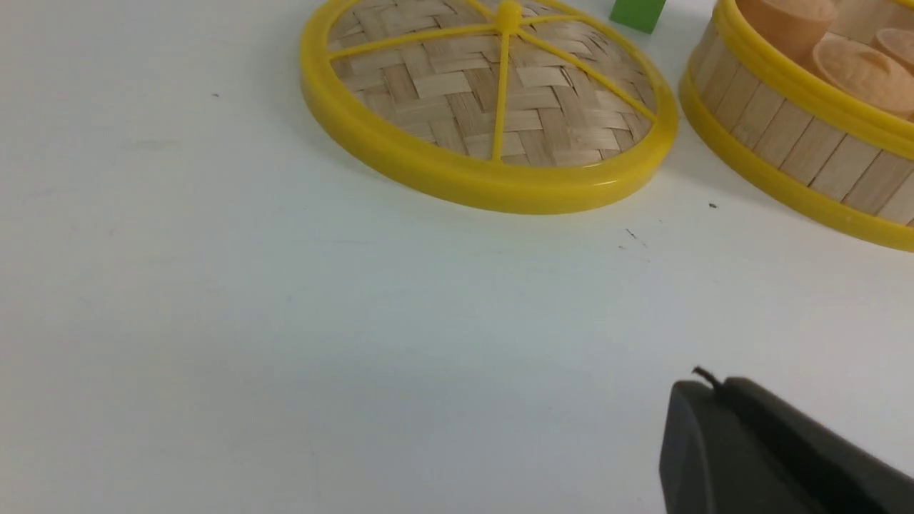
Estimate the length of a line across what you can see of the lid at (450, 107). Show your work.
Real size ≈ 21.3 cm
Endpoints: (307, 107), (675, 107)
Apparent size = 675 - 307 = 368 px
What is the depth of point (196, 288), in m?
0.245
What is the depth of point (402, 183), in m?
0.311
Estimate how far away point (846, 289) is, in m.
0.323
